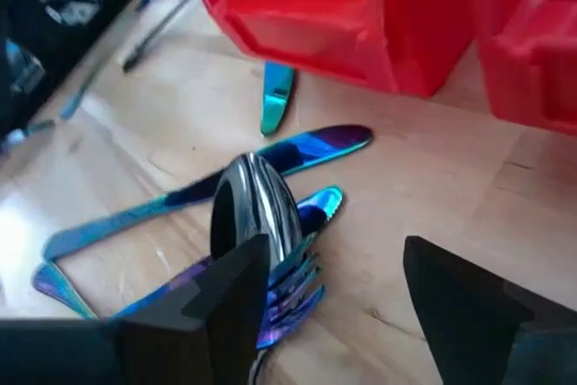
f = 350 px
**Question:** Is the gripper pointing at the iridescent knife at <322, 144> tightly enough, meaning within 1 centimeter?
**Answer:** no

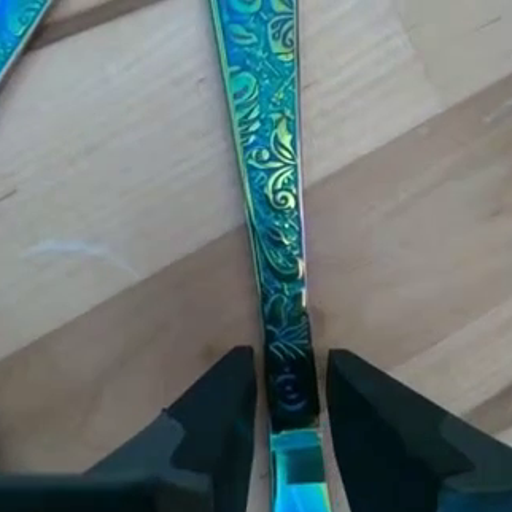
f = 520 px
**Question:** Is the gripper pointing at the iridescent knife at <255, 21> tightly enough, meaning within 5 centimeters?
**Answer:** no

